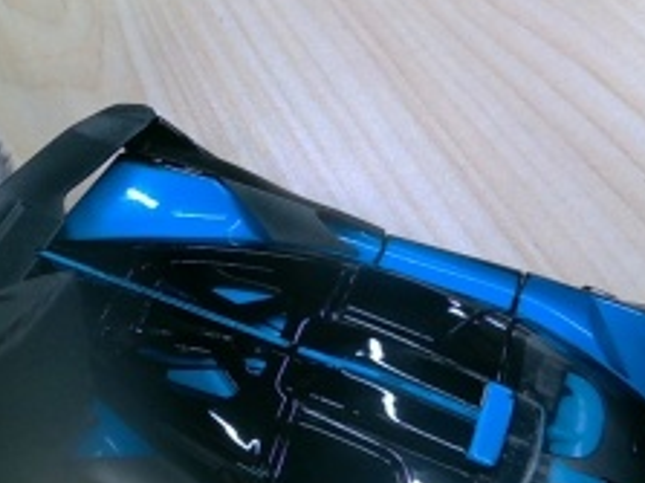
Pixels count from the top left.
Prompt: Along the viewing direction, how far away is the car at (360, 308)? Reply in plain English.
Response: Measured from the camera, the car at (360, 308) is 94 millimeters away.

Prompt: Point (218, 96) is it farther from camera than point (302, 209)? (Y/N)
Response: Y

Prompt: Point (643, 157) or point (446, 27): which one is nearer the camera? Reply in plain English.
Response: When point (643, 157) and point (446, 27) are compared by distance to the camera, the closer is point (643, 157).

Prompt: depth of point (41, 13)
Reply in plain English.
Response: Point (41, 13) appears at a camera distance of 184 millimeters.

